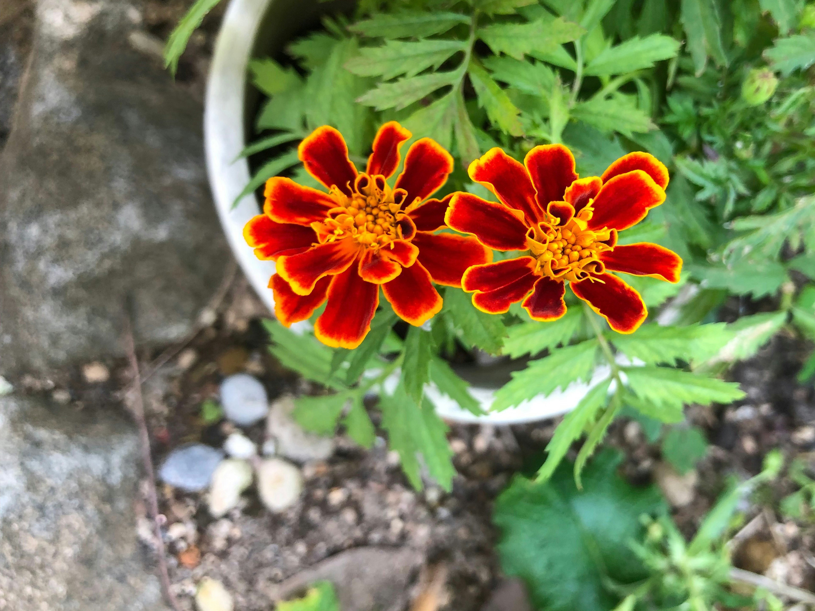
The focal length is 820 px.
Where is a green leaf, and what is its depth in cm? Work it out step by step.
Location: (679, 387)
Edges: (627, 382), (743, 394)
Size in pixels = sqrt((743 - 627)^2 + (394 - 382)^2) = 117 px
Physical size ≈ 2.9 cm
Depth = focal length * physical size / size in pixels = 820 * 2.9 / 117 = 20.3 cm
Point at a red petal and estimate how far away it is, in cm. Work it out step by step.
Location: (316, 264)
Edges: (283, 279), (358, 247)
Size in pixels = sqrt((358 - 283)^2 + (279 - 247)^2) = 82 px
Physical size ≈ 1.7 cm
Depth = focal length * physical size / size in pixels = 820 * 1.7 / 82 = 17.0 cm
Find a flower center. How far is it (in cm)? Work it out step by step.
Location: (364, 214)
Edges: (317, 233), (407, 194)
Size in pixels = sqrt((407 - 317)^2 + (233 - 194)^2) = 98 px
Physical size ≈ 2.1 cm
Depth = focal length * physical size / size in pixels = 820 * 2.1 / 98 = 17.6 cm
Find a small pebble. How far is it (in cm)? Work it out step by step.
Location: (191, 467)
Edges: (160, 477), (222, 454)
Size in pixels = sqrt((222 - 160)^2 + (477 - 454)^2) = 66 px
Physical size ≈ 2.4 cm
Depth = focal length * physical size / size in pixels = 820 * 2.4 / 66 = 29.8 cm
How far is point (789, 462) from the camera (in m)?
0.343
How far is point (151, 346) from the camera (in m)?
0.298
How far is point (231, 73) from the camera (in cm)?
23.8
